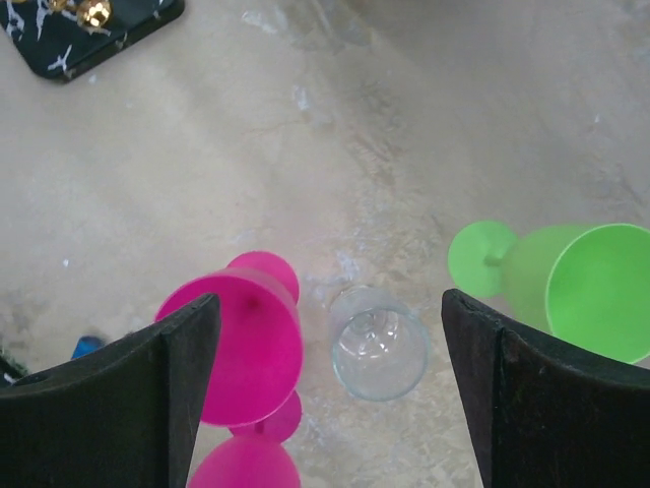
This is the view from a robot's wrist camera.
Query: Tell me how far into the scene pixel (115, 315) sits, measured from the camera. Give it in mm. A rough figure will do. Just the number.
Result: 369
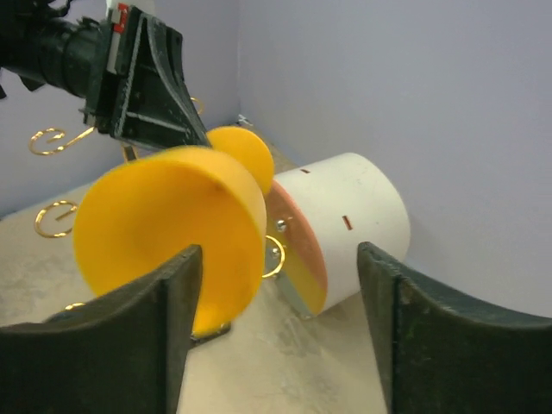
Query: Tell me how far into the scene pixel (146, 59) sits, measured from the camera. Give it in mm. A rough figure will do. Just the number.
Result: 263
